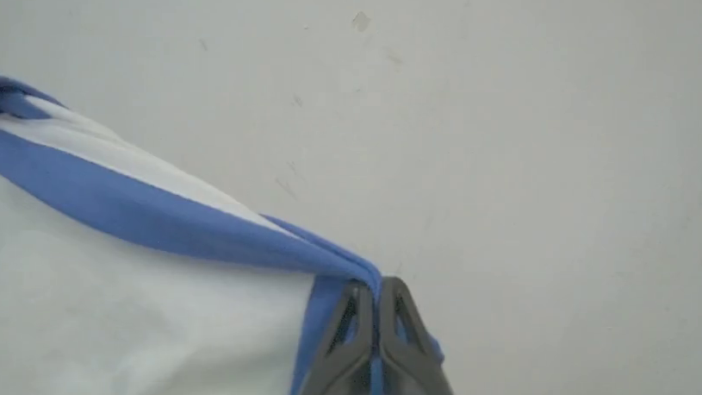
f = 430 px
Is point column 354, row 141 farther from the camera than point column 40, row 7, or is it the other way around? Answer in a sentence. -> Between point column 354, row 141 and point column 40, row 7, the more distant from the lens is point column 40, row 7.
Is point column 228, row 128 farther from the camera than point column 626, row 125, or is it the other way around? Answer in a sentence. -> Between point column 228, row 128 and point column 626, row 125, the more distant from the lens is point column 228, row 128.
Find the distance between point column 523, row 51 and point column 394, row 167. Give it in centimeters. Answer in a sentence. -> Taking depth into account, point column 523, row 51 and point column 394, row 167 are 18.5 centimeters apart.
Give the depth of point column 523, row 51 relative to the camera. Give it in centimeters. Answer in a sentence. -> The camera is separated from point column 523, row 51 by 44.8 centimeters.
